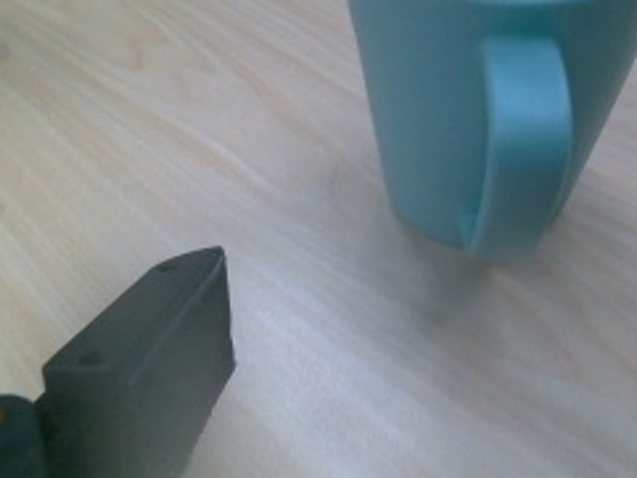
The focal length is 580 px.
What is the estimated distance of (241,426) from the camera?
0.174 meters

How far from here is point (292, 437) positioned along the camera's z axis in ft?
0.555

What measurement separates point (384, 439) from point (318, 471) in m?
0.020

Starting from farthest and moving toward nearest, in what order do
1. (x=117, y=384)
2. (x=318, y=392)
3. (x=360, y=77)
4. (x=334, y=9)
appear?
(x=334, y=9) > (x=360, y=77) > (x=318, y=392) > (x=117, y=384)

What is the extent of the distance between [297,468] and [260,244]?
0.082 meters

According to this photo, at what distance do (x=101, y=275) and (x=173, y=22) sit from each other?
161 mm

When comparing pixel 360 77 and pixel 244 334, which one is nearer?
pixel 244 334

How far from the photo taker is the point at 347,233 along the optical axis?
0.696ft

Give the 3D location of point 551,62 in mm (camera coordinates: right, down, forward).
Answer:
(49, -37, 115)

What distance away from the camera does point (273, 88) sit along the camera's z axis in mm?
270

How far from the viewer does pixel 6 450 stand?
0.060 m

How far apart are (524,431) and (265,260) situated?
0.104 m

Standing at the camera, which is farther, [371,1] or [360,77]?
[360,77]

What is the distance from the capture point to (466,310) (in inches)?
7.32

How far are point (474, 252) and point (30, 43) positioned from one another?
10.70 inches

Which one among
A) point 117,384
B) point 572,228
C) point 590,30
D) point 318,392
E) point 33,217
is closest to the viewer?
point 117,384

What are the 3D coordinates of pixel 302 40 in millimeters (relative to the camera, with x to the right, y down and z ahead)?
(-7, -99, 291)

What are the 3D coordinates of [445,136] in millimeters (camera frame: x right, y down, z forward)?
(35, -28, 155)

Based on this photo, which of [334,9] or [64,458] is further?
[334,9]

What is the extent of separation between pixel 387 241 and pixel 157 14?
0.199 meters

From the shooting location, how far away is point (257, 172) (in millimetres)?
237

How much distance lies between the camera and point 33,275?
0.219 meters

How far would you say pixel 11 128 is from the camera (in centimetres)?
27.4
